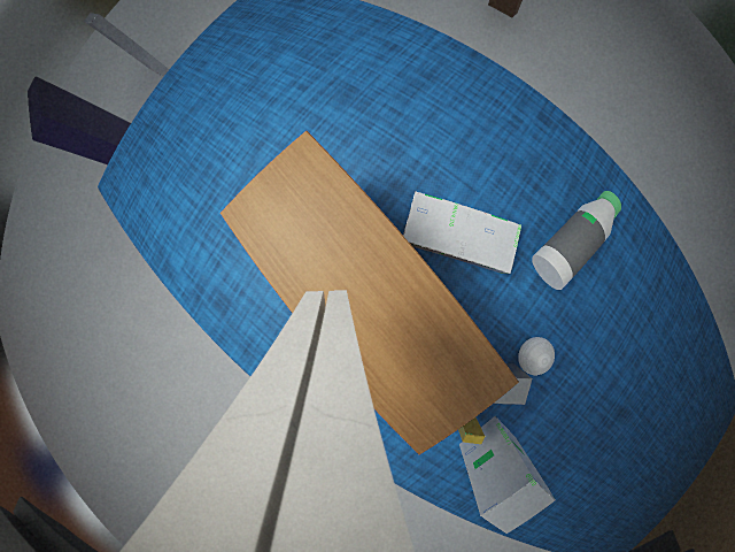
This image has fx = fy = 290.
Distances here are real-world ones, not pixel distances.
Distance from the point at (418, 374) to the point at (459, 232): 146 mm
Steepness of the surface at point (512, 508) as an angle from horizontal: 0 deg
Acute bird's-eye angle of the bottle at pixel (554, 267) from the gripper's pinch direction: 37 deg
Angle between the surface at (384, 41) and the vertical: 90 deg
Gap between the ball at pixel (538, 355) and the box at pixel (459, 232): 73 mm
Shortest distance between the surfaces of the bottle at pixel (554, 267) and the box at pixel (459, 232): 23 mm
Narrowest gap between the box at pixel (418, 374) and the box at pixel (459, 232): 5 mm
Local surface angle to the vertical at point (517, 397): 89 deg
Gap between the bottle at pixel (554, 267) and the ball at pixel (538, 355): 52 mm
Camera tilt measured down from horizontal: 83 deg
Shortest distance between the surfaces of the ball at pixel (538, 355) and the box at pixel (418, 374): 49 mm
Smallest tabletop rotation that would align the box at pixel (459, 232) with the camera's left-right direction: 16 deg
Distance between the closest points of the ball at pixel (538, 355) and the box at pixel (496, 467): 62 mm
